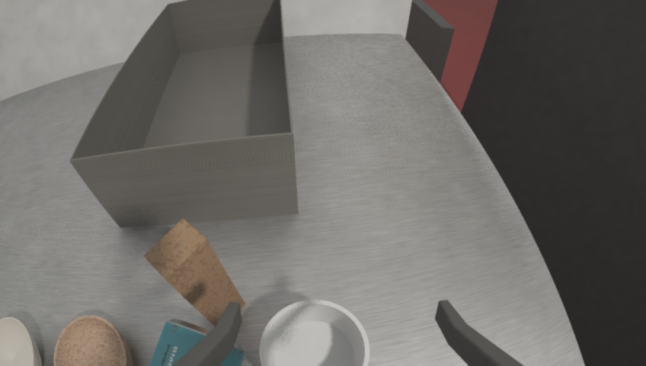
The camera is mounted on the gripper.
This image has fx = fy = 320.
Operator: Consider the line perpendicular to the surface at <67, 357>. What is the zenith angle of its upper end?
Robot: Approx. 70°.
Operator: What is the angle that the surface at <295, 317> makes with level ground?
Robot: Approx. 86°.
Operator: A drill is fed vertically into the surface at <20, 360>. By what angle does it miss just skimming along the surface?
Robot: Approx. 90°.
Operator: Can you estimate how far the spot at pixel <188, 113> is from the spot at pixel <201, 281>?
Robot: Approx. 12 inches.
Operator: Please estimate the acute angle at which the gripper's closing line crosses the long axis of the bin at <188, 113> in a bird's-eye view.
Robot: Approx. 83°.
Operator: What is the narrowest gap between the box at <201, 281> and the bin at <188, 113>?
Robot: Approx. 3 inches.
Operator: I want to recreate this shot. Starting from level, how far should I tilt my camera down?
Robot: Approx. 51°.
